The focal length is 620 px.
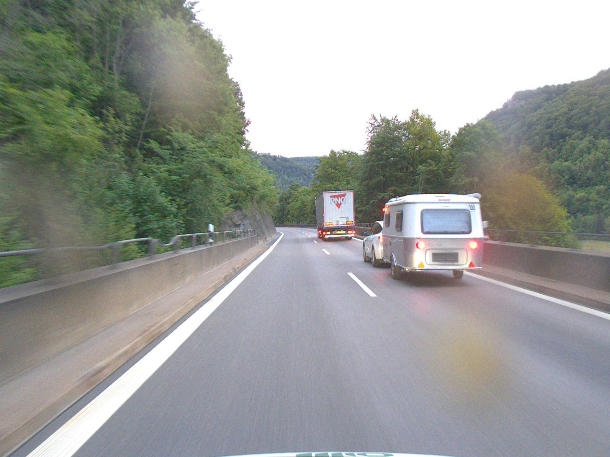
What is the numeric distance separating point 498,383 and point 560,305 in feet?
20.5

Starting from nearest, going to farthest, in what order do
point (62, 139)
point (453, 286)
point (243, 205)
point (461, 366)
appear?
point (461, 366)
point (453, 286)
point (62, 139)
point (243, 205)

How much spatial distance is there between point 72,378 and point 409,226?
10301mm

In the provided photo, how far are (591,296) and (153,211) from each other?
2387 centimetres

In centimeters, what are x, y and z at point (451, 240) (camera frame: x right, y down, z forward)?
(343, 27, 1432)

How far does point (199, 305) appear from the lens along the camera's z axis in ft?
38.7

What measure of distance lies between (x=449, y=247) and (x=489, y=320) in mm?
4546

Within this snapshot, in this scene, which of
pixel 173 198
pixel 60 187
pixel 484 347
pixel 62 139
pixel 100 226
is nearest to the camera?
pixel 484 347

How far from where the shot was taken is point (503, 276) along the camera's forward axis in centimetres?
1671

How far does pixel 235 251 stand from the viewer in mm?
26387

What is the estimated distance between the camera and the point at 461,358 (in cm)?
710

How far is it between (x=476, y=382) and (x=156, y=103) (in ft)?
140

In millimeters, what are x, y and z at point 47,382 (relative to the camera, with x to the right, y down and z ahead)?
(-2293, 1311, 5520)

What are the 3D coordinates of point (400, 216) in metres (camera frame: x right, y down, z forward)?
(2.51, -0.31, 16.21)

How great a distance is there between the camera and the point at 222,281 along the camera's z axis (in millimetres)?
15809

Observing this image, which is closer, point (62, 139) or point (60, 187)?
point (62, 139)

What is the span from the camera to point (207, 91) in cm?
4661

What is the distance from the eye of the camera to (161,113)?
160 ft

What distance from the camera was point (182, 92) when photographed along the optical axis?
149 ft

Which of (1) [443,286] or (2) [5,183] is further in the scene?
(2) [5,183]

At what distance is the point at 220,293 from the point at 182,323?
4.28m

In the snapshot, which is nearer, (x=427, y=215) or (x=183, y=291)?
(x=183, y=291)

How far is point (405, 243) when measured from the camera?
1544 centimetres
